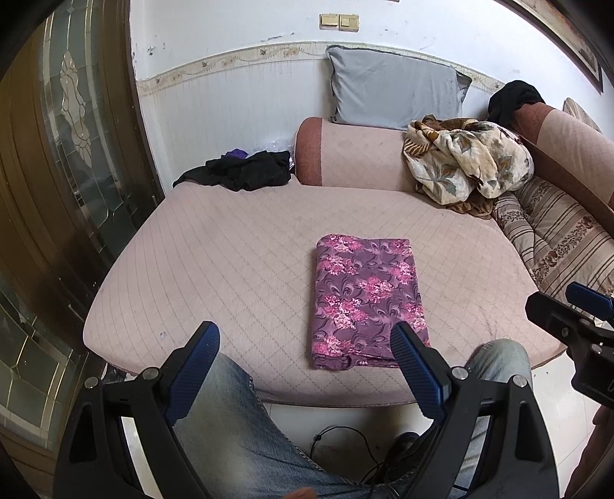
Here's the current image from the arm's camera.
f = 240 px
Q1. does point 237,345 sit further than 83 cm away from the lens
Return JSON.
A1. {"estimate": false}

Q2. does point 177,75 sit further than 200 cm away from the lens
Return JSON.
A2. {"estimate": false}

Q3. does point 286,104 sit further than 52 cm away from the lens
Return JSON.
A3. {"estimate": true}

Q4. does point 152,277 sit further than 120 cm away from the lens
Return JSON.
A4. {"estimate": false}

